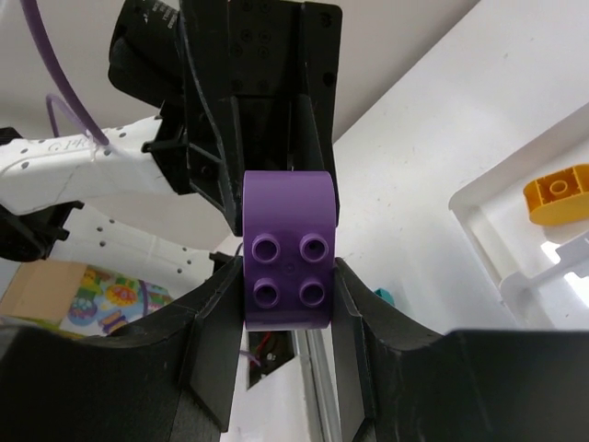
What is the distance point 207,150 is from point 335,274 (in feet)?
0.37

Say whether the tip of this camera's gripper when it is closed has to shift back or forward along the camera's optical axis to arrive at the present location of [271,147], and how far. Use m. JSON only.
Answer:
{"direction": "forward", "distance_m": 0.066}

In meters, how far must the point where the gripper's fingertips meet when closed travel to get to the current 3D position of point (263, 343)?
0.48

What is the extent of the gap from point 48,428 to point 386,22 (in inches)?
27.20

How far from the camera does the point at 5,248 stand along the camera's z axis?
0.39 meters

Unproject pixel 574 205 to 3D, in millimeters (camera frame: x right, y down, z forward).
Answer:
(236, -11, 310)

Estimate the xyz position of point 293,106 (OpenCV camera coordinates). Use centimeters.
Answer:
(-0.5, -6.3, 20.5)

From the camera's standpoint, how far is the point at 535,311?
0.32 m

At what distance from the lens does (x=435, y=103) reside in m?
0.55

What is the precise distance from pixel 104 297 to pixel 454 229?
2.389ft

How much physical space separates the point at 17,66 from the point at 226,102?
0.63 m

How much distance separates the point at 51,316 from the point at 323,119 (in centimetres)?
74.3

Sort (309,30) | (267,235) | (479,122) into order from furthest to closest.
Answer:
1. (479,122)
2. (309,30)
3. (267,235)

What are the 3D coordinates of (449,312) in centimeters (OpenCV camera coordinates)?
(15.7, 10.1, 38.4)

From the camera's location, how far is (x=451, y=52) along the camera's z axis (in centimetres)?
57.8

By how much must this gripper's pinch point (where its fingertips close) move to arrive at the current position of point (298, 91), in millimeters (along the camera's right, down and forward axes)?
(4, -88, 48)

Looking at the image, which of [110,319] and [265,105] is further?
[110,319]

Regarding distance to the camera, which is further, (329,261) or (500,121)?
(500,121)

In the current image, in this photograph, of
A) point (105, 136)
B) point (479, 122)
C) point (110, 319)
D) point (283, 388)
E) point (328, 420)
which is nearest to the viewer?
point (105, 136)

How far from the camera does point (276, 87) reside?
20.3cm

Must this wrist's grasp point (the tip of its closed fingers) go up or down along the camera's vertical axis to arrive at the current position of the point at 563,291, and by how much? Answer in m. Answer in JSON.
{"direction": "down", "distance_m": 0.044}

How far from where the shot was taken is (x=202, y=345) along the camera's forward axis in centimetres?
7.8

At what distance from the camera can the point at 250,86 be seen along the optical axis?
0.651 feet

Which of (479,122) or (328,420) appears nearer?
(328,420)

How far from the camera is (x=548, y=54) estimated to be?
43.5 centimetres

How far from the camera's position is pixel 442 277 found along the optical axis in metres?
0.41

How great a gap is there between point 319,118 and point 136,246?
0.39m
